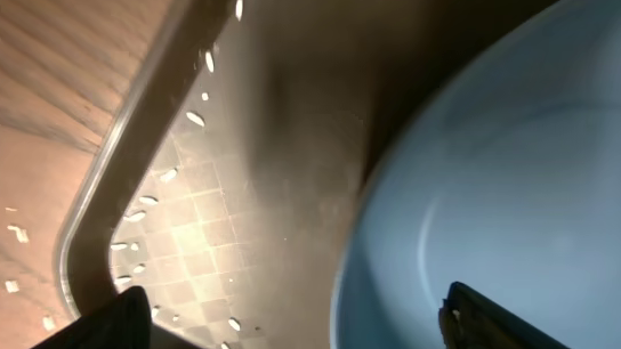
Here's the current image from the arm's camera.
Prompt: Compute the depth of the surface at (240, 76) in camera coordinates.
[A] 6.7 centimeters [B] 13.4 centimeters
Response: B

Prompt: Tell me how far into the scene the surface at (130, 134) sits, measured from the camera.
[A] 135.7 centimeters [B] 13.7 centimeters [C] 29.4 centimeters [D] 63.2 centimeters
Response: B

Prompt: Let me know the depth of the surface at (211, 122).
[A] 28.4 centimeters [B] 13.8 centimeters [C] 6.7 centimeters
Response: B

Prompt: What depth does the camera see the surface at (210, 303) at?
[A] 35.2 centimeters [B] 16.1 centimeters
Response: B

